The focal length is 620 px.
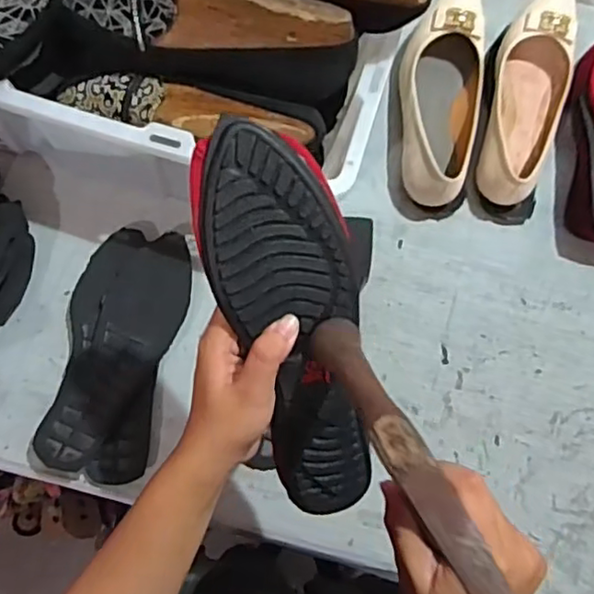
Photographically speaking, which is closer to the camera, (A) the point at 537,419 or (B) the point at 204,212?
(B) the point at 204,212

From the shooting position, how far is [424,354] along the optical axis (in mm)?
642

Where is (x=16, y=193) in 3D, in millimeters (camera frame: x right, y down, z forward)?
(-300, -110, 654)

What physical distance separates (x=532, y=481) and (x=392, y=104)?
0.428 meters

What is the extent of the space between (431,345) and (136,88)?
37.3 centimetres

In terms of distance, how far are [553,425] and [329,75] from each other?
395 mm

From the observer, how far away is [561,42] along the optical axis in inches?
27.87

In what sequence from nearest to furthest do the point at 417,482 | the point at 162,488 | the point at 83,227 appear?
the point at 417,482 < the point at 162,488 < the point at 83,227

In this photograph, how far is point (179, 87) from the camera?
551 millimetres

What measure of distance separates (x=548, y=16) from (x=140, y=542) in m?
0.668

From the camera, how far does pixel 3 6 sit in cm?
47.7

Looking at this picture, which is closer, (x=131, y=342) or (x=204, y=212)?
(x=204, y=212)

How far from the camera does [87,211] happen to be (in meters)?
0.666

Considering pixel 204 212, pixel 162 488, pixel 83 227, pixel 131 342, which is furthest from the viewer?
pixel 83 227

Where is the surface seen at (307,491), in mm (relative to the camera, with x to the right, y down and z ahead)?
(7, 126, 399)

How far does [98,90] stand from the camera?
0.560m

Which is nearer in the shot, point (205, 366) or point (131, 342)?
point (205, 366)

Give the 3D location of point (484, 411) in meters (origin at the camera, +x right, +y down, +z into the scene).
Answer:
(0.184, 0.114, 0.628)

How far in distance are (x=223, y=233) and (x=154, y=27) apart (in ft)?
0.873

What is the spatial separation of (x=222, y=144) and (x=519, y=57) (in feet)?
1.709

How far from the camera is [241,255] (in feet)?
1.124

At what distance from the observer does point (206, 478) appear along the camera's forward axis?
371 mm

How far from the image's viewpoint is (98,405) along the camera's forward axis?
1.871ft
